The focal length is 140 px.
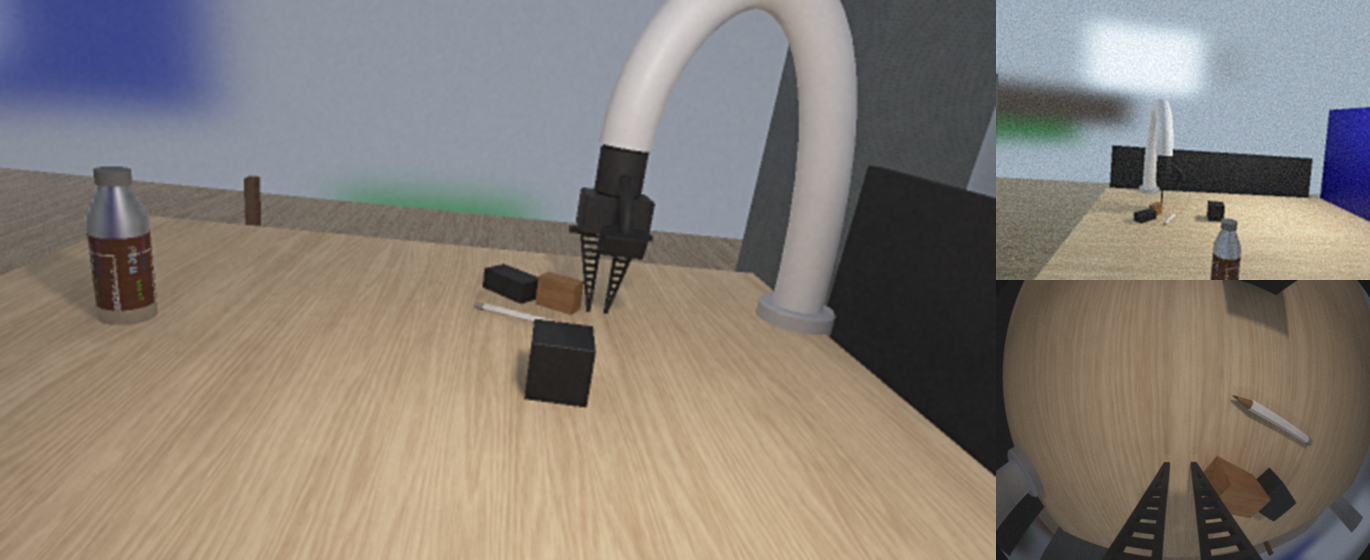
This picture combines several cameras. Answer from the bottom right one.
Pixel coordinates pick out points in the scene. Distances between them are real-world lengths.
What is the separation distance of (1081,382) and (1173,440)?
8.9 cm

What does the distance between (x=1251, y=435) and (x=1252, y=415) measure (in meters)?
0.018

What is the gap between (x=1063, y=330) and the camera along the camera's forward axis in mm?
74

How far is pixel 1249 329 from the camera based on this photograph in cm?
8.2

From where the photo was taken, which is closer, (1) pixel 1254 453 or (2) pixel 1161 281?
(2) pixel 1161 281

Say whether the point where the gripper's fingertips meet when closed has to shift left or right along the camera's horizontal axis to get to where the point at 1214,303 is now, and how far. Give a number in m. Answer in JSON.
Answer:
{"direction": "right", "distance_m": 0.025}

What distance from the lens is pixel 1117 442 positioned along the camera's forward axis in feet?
0.340

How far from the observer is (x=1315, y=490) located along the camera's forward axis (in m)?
0.144

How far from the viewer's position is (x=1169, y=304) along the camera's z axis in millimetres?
76

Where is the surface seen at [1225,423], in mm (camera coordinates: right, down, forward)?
(32, 3, 102)

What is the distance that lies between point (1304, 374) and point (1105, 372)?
17.5 centimetres

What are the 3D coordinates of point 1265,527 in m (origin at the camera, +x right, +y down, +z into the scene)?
(0.142, 0.185, 0.157)

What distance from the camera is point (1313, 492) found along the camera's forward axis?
0.145 m

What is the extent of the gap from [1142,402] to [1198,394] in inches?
1.59

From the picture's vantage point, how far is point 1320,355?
0.280ft

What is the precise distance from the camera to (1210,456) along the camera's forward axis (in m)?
0.109

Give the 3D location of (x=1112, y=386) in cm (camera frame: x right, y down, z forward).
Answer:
(-5.2, -2.5, 9.1)

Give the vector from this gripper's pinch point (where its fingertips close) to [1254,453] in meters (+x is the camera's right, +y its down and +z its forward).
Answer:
(0.065, -0.004, 0.007)

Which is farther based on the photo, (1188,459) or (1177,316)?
(1188,459)

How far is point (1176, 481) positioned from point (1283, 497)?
110 millimetres

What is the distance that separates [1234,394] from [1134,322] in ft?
0.298

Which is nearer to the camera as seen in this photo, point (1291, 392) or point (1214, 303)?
point (1214, 303)

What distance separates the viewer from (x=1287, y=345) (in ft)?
0.278

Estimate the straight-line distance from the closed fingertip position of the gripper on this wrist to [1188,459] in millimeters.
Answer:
9
